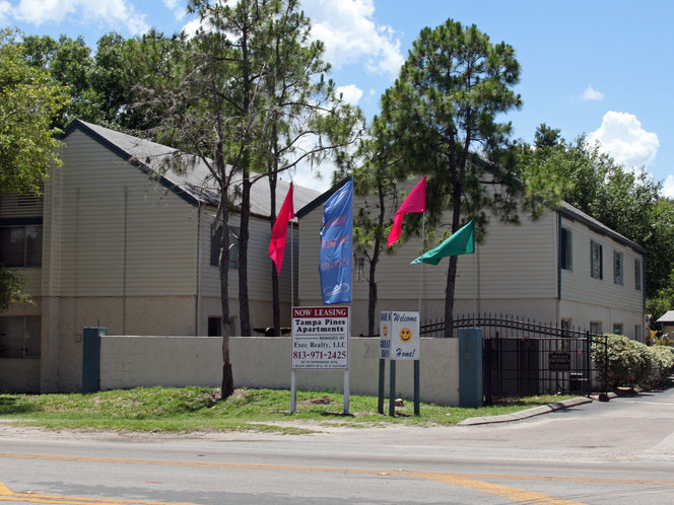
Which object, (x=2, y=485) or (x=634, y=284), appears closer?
(x=2, y=485)

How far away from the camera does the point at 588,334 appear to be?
2562 centimetres

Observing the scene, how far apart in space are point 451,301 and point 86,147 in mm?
12935

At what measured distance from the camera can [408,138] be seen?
25.0 m

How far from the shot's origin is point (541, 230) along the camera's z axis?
2849 centimetres

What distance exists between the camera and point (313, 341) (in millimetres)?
20617

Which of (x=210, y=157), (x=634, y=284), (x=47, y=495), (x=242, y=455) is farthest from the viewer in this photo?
(x=634, y=284)

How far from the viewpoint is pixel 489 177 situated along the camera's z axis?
2776 cm

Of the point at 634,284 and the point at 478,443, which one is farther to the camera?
the point at 634,284

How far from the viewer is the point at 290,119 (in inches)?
961

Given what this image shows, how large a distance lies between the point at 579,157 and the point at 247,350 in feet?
111

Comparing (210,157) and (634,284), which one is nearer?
(210,157)

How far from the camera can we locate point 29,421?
20443 mm

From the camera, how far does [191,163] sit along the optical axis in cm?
2495

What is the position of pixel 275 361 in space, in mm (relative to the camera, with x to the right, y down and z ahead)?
(-1562, 2778, 24058)

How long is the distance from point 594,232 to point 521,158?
945 centimetres

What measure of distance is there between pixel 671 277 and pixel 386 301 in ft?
131

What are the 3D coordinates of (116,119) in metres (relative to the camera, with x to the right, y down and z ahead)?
(-12.25, -7.42, 52.03)

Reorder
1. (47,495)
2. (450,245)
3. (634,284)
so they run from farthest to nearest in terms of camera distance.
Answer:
(634,284)
(450,245)
(47,495)

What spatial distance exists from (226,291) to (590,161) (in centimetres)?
3435

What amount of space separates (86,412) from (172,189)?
314 inches

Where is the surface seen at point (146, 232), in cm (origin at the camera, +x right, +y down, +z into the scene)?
(-585, -62, 2895)

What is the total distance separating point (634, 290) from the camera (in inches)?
1606
